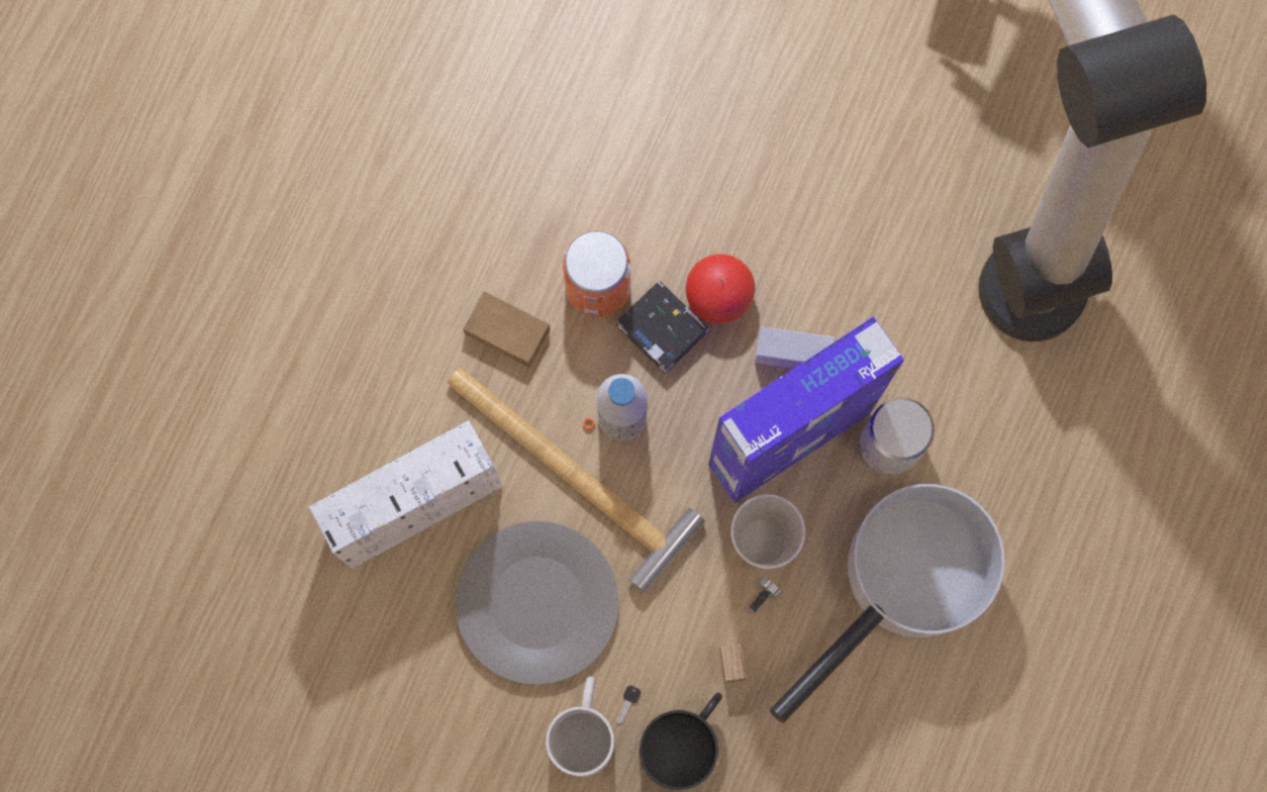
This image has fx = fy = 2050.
Which object has the greater depth, point [1181, 23] or the hammer at [587, 484]? the hammer at [587, 484]
From this vantage point, how far off is the bolt at [764, 594], in feet? approximately 7.8 ft
please estimate depth for the cup at [767, 531]
Measure in feet. approximately 7.9 ft
Say the depth of the block at [788, 346]. Measure in feet. approximately 7.9 ft
What's the distance between point [1181, 23] and point [1019, 152], in feet? approximately 2.1 ft
What's the distance between the bolt at [764, 594] and the hammer at [587, 484], in feet? approximately 0.8 ft
If I'm looking through this camera, how far away is point [418, 131], in feet? approximately 8.2 ft
